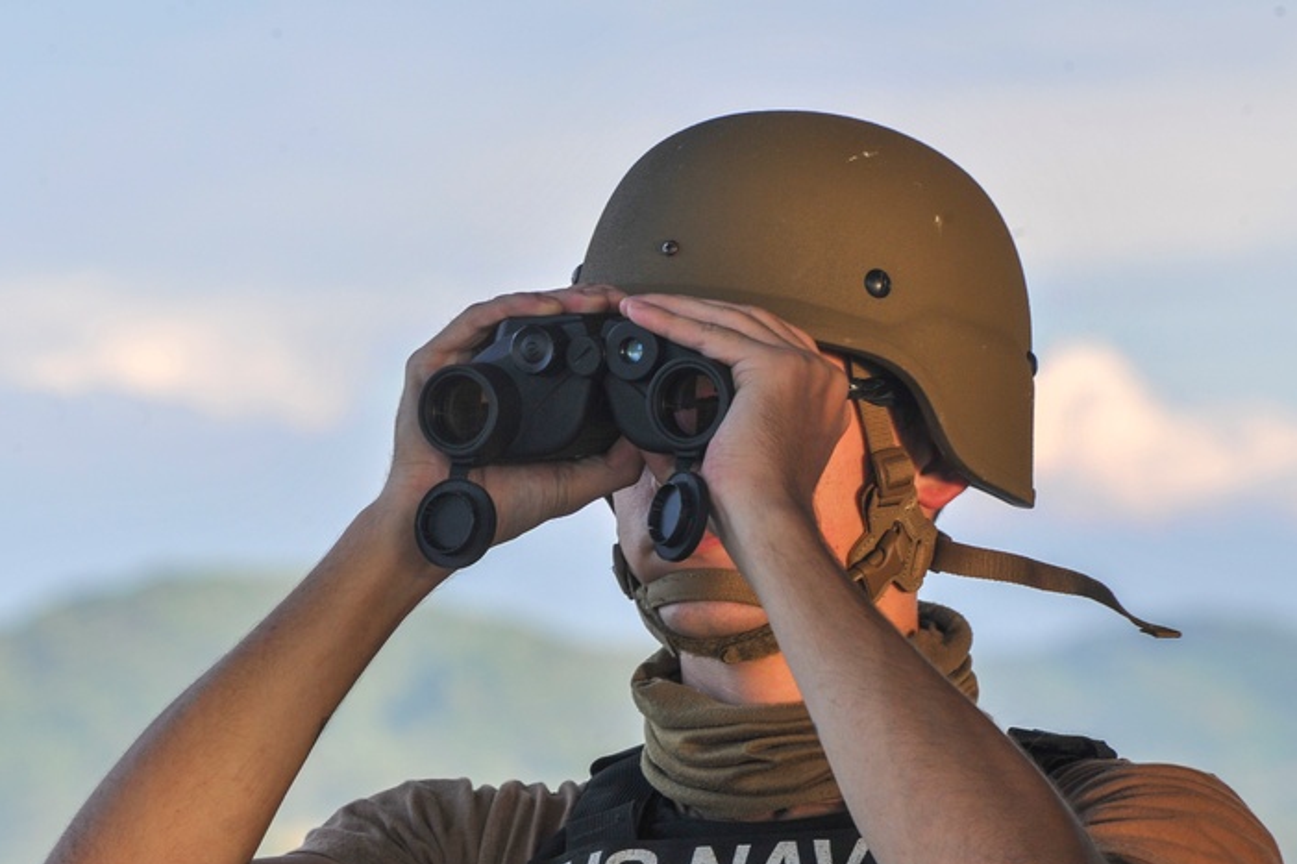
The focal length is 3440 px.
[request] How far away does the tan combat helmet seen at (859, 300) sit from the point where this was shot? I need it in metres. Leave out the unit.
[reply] 2.06
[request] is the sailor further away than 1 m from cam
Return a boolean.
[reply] True
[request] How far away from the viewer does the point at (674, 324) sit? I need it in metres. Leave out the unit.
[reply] 1.84
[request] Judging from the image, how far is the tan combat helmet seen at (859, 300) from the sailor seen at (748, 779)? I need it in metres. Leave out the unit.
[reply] 0.30
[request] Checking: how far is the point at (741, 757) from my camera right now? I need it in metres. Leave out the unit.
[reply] 1.97
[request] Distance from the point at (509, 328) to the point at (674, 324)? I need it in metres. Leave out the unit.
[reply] 0.11
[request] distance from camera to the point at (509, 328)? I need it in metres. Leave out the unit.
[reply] 1.91
